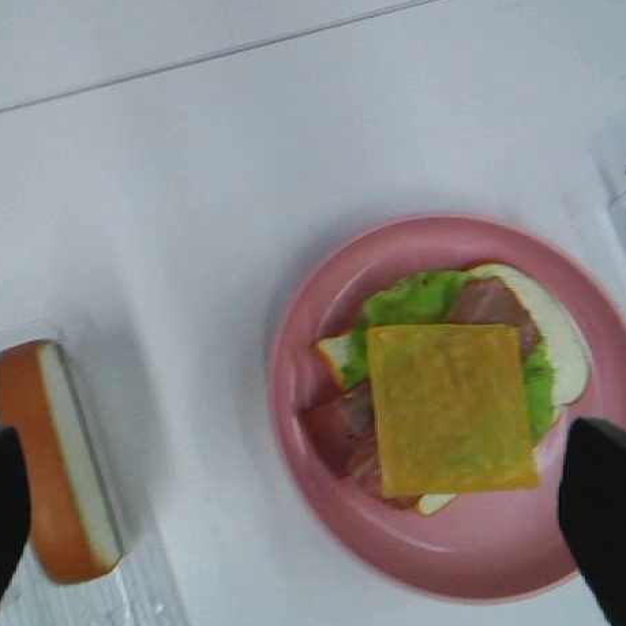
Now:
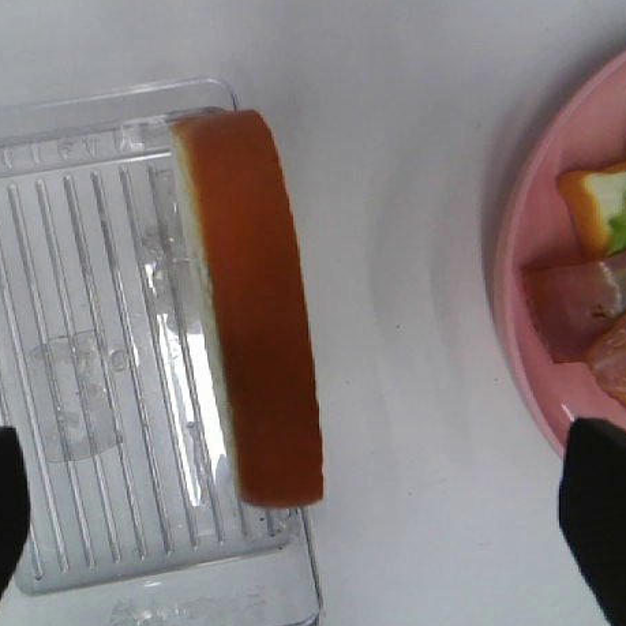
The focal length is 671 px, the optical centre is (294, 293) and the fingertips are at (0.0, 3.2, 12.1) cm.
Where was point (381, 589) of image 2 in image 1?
out of view
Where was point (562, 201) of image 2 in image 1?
[319, 361]
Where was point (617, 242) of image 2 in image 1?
[348, 382]
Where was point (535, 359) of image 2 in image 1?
[319, 478]
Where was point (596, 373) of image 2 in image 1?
[357, 479]
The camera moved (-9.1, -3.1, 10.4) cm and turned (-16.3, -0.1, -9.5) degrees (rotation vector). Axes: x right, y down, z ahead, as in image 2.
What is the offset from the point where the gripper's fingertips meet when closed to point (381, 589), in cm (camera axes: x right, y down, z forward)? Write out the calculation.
Match in image 1: out of view, so can't triangulate
Depth by eye ≈ 29.5 cm
Right of the camera = (x - centre x) × depth / focal length = (381 - 294) × 29.5 / 671 = 3.8 cm
Down from the camera = (y - centre y) × depth / focal length = (589 - 293) × 29.5 / 671 = 13.0 cm
Offset = (right, down, depth) - fingertips = (3.8, 13.0, 29.5) - (0.0, 3.2, 12.1) = (3.8, 9.8, 17.4) cm
Is that point where the fingertips would close? no
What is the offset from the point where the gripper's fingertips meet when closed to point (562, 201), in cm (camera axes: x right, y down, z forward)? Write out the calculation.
Match in image 1: (319, 361)
Lens distortion: small
Corrected for the turn = (319, 361) rotated by (16.3, 0.1, 9.5) degrees = (325, 173)
Shift in x = 325 - 562 = -237 px
Pixels from centre = 325 - 294 = 31 px
Depth = (focal length × move right - pixels from centre × move ahead) / shift = (671 × (-9.1) - 31 × 10.4) / (-237) = (-6106.1 - 322.4) / (-237) = -6428.5 / (-237) = 27.1 cm
Right of the camera = (x - centre x) × depth / focal length = (562 - 294) × 27.1 / 671 = 10.8 cm
Down from the camera = (y - centre y) × depth / focal length = (201 - 293) × 27.1 / 671 = -3.7 cm
Offset = (right, down, depth) - fingertips = (10.8, -3.7, 27.1) - (0.0, 3.2, 12.1) = (10.8, -6.9, 15.0) cm
Is that point where the fingertips would close? no
